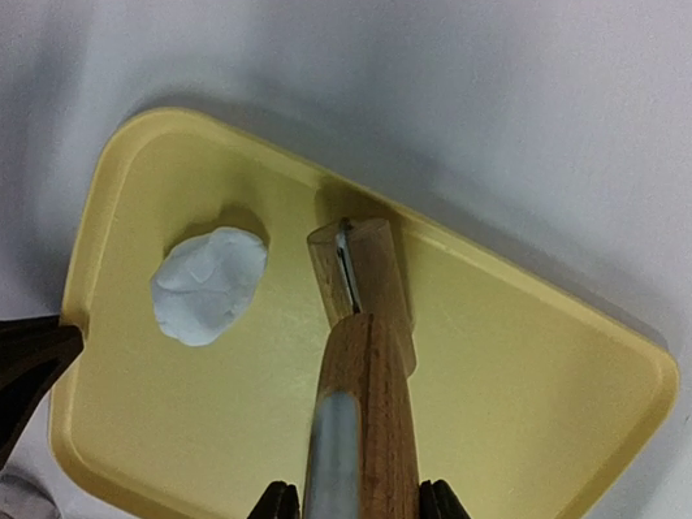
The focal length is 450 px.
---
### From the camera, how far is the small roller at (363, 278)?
142 millimeters

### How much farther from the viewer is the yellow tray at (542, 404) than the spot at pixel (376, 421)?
114 millimeters

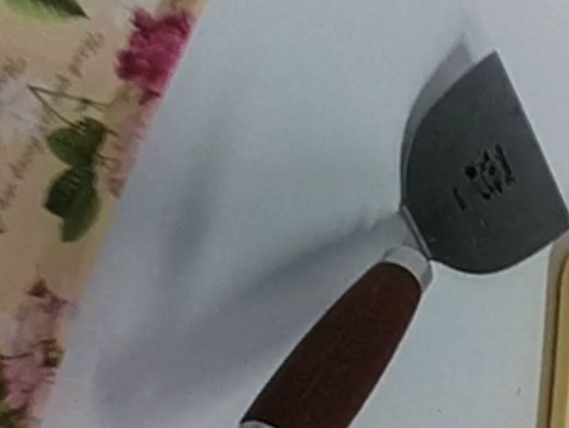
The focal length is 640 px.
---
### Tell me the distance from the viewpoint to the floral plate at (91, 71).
183 millimeters

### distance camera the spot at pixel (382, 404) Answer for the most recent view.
230 millimeters

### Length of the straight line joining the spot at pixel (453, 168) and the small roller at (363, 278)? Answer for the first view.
65 millimeters

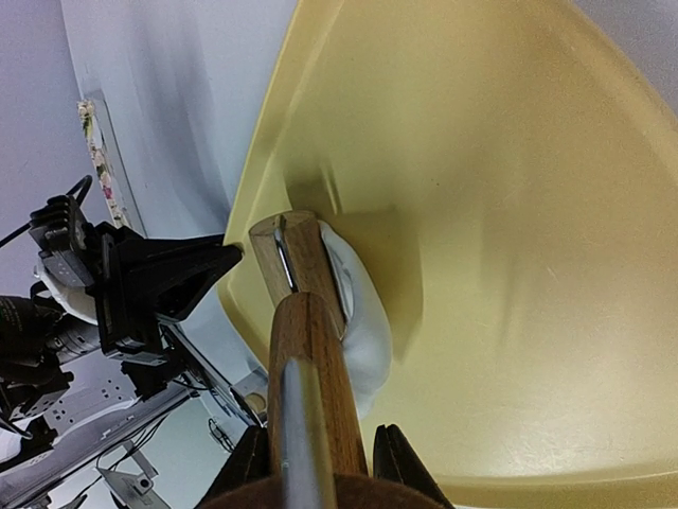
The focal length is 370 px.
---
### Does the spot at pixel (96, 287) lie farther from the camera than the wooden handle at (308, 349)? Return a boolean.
true

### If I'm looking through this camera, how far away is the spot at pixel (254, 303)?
263 millimeters

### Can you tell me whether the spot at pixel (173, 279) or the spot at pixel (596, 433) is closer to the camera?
the spot at pixel (596, 433)

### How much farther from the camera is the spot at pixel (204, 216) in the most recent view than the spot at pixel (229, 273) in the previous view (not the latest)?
51 millimeters

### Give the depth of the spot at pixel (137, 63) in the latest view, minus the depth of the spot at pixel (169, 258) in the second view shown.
34 millimeters

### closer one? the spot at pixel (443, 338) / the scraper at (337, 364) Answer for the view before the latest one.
the scraper at (337, 364)

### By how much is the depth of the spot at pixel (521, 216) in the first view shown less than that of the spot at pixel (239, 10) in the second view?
37 millimeters

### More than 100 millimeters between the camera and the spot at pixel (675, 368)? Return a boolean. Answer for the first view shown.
true

